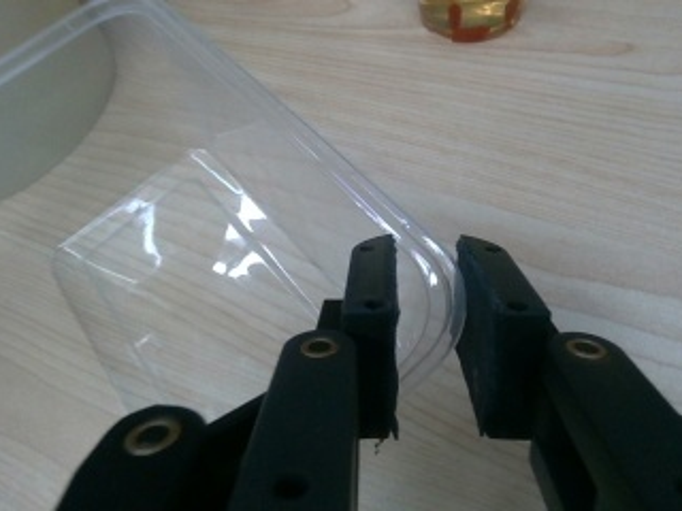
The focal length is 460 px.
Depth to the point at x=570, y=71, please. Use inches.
Looks like 7.5 inches.
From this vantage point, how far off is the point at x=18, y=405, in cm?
Maybe 17.8 centimetres.
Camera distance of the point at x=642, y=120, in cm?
Maybe 17.2 centimetres.
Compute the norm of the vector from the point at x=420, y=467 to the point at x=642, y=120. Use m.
Around 0.154 metres, point to point.
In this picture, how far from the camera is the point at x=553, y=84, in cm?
Looks like 18.9 centimetres.
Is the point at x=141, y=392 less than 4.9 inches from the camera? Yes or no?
no
